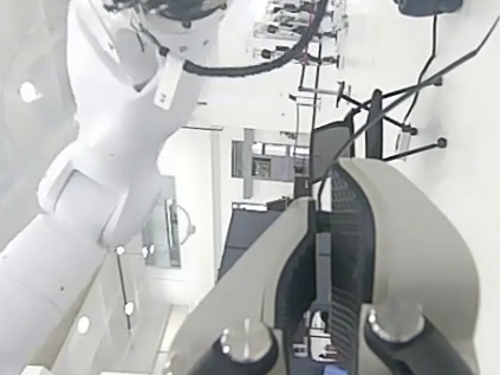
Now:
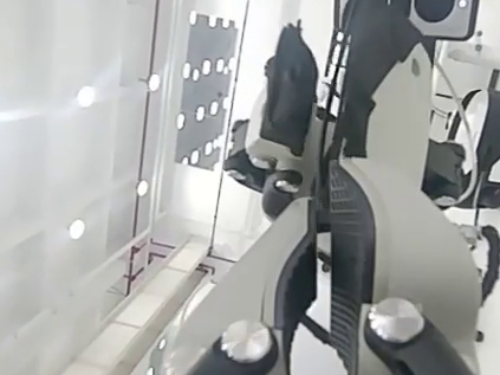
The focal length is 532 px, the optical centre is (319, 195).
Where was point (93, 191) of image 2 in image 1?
[33, 47]
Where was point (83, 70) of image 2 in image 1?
out of view
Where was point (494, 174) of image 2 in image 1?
out of view
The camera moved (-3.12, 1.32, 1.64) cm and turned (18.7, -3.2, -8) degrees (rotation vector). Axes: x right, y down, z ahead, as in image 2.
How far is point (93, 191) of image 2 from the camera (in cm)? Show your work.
Same point in image 1: (33, 47)
Lens distortion: small
Corrected for the turn = (33, 47) rotated by (-18.7, 3.2, 8) degrees = (92, 192)
Parallax in x = 92 - 93 = -1 px, too small to triangulate
Estimated depth ~ 720.4 cm
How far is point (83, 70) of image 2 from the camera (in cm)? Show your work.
Same point in image 1: out of view, so can't triangulate
Estimated depth ~ 690.6 cm
